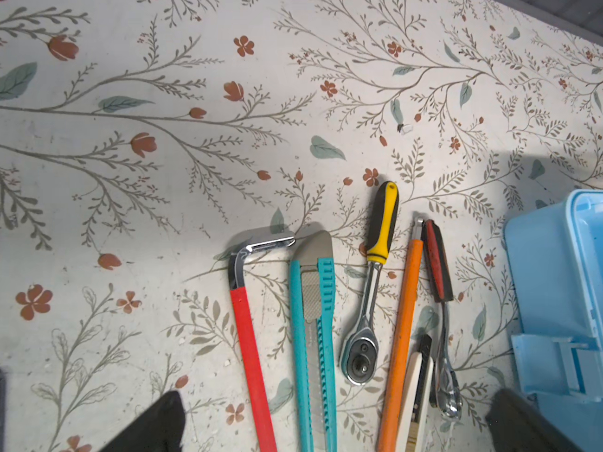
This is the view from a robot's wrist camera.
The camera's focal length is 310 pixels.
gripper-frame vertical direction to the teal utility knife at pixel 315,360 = down
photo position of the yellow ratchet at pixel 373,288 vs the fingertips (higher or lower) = higher
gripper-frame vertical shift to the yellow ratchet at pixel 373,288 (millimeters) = down: 60
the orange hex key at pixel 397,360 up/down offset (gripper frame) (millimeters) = down: 106
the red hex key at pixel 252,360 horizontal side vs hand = left
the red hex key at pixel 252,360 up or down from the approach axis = down
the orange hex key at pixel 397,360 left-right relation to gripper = right
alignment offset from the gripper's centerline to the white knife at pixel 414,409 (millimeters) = right: 61, down: 136
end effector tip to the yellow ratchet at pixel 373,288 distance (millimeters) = 152
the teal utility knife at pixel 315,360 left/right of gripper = left
